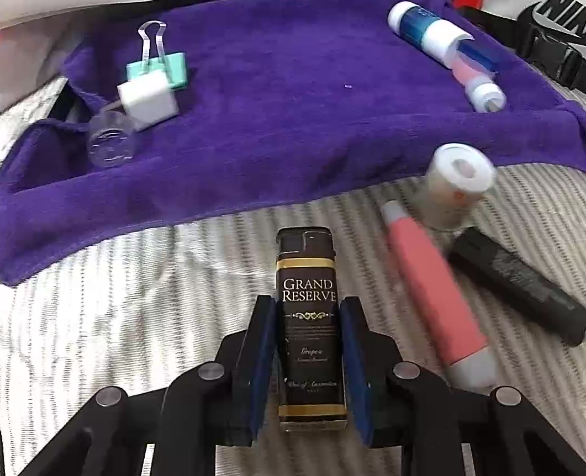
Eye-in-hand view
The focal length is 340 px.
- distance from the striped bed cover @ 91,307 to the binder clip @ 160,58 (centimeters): 17
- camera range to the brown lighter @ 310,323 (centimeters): 12
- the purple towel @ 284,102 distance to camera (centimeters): 20
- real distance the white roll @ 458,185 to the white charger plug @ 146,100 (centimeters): 17
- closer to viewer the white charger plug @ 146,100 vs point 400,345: point 400,345
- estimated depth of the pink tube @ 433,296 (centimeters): 12
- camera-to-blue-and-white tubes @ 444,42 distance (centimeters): 21
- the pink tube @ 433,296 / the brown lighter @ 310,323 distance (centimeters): 5
